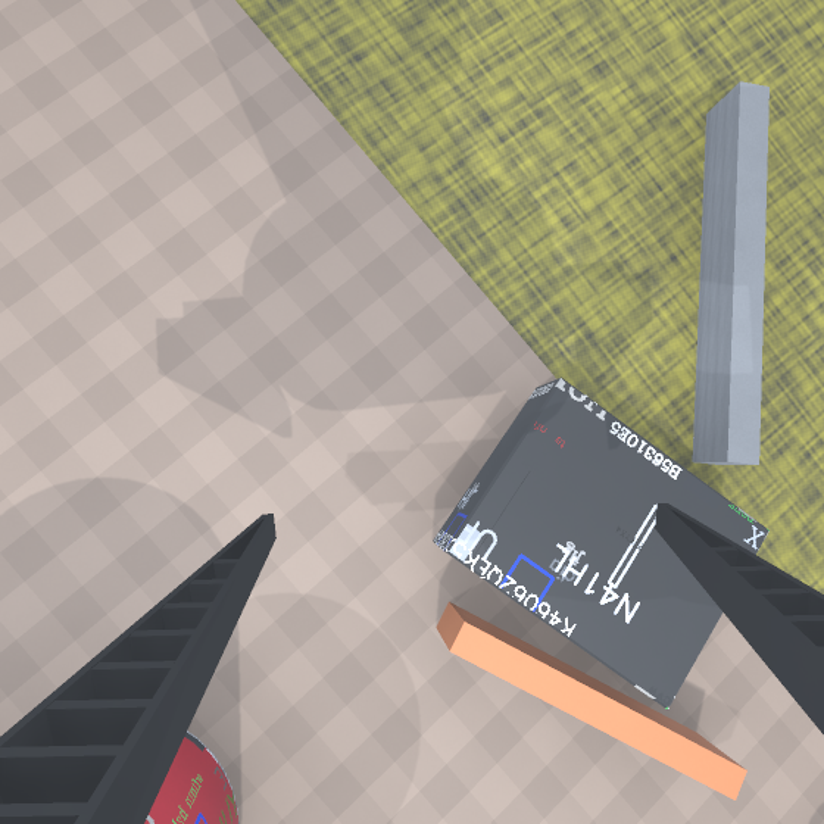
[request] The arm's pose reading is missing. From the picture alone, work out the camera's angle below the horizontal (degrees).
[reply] around 81 degrees
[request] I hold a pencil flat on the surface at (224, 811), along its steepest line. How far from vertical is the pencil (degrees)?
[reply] around 0 degrees
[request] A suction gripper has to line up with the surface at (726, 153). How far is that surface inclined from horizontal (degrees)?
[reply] around 90 degrees
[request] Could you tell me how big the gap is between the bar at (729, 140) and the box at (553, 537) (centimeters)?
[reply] around 1.3 cm
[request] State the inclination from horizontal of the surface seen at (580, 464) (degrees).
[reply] around 0 degrees
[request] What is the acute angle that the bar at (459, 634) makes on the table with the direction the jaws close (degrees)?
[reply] around 30 degrees
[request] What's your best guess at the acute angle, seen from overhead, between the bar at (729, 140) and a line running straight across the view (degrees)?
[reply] around 84 degrees
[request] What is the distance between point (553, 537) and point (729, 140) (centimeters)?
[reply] around 15.9 cm
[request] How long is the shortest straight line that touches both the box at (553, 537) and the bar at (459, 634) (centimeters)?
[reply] around 0.5 cm
